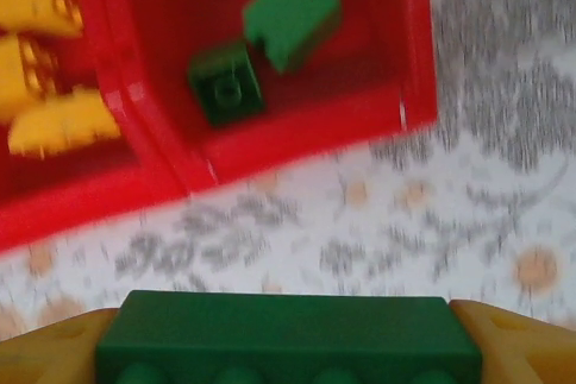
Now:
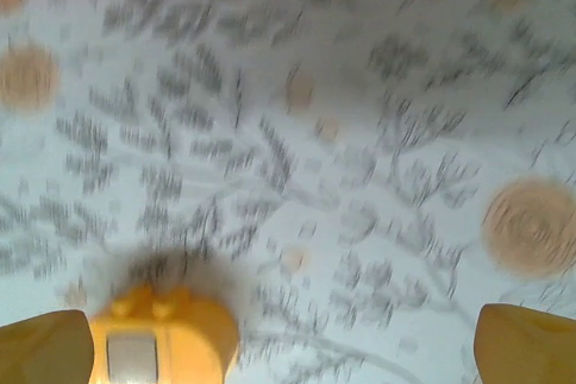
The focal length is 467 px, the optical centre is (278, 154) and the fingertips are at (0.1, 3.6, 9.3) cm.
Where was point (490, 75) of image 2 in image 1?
[416, 258]
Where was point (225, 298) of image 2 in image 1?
out of view
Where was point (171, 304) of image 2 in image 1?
out of view
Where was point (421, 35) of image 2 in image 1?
[356, 235]
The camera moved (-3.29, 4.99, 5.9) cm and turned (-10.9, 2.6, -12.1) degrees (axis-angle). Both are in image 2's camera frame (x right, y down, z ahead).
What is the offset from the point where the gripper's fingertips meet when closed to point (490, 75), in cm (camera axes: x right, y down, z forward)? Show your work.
Same point in image 1: (416, 258)
Lens distortion: small
Corrected for the turn = (416, 258) rotated by (10.9, -2.6, 12.1) degrees = (375, 191)
Shift in y = 191 − 75 = 116 px
Pixels from centre = 191 − 154 = 37 px
Depth = (focal length × move down − pixels from centre × move ahead) ÷ shift = (467 × 4.99 − 37 × 5.9) ÷ 116 = (2330.33 − 218.3) ÷ 116 = 2112.03 ÷ 116 = 18.2 cm
Right of the camera = (x − centre x) × depth ÷ focal length = (490 − 278) × 18.2 ÷ 467 = 8.3 cm
Down from the camera = (y − centre y) × depth ÷ focal length = (75 − 154) × 18.2 ÷ 467 = -3.1 cm
From the fingertips = (right, down, depth) − fingertips = (8.3, -3.1, 18.2) − (0.1, 3.6, 9.3) = (8.2, -6.7, 8.9) cm
Would the fingertips close on that exact spot? no
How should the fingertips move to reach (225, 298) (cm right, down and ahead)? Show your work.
Same point in image 1: out of view, so can't triangulate
Estimated depth ≈ 19.5 cm
Right of the camera = (x − centre x) × depth ÷ focal length = (225 − 278) × 19.5 ÷ 467 = -2.2 cm
Down from the camera = (y − centre y) × depth ÷ focal length = (298 − 154) × 19.5 ÷ 467 = 6.0 cm
From the fingertips = (right, down, depth) − fingertips = (-2.2, 6.0, 19.5) − (0.1, 3.6, 9.3) = (-2.3, 2.4, 10.2) cm
Would the fingertips close on that exact spot? no
